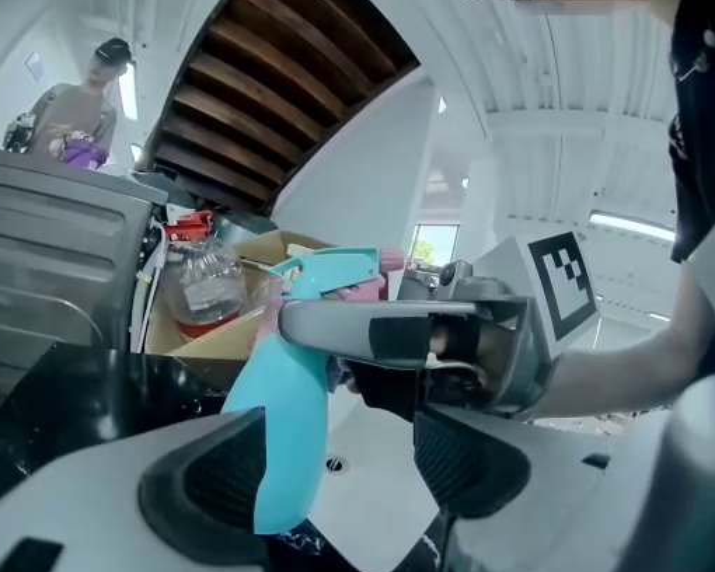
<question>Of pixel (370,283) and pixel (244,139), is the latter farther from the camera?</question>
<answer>Yes</answer>
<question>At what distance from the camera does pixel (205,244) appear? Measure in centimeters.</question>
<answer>Its depth is about 46.5 cm.</answer>
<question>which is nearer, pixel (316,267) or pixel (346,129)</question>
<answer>Pixel (316,267).</answer>
